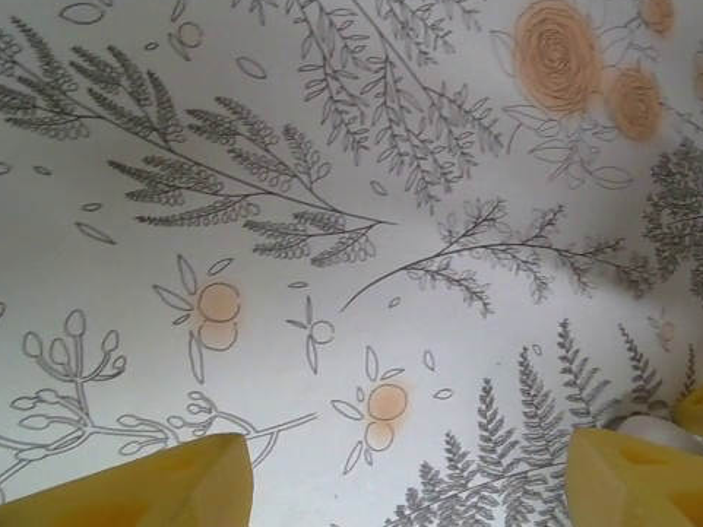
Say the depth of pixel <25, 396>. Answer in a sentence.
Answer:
It's 13.5cm away.
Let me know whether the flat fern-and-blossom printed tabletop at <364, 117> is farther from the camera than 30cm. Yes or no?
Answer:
no
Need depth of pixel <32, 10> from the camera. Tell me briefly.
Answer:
Somewhere near 13.1cm.
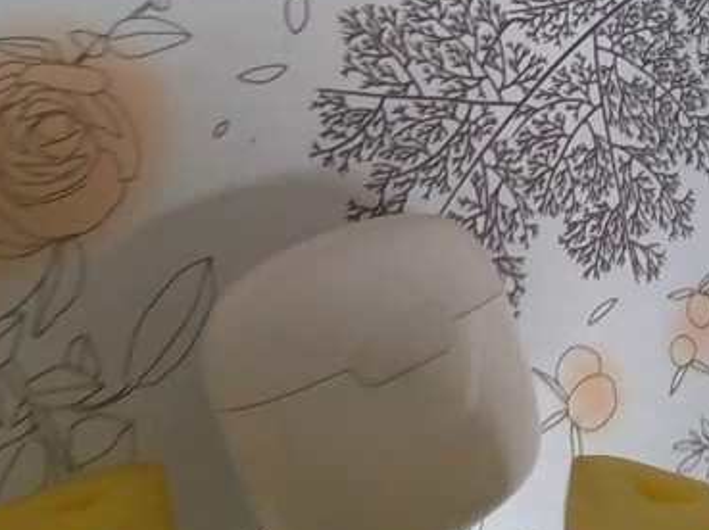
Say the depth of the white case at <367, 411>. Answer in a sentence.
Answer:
It's 9.2cm away.
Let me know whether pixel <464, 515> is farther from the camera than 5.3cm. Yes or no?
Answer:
yes
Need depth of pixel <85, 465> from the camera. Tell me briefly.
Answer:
Somewhere near 10.3cm.
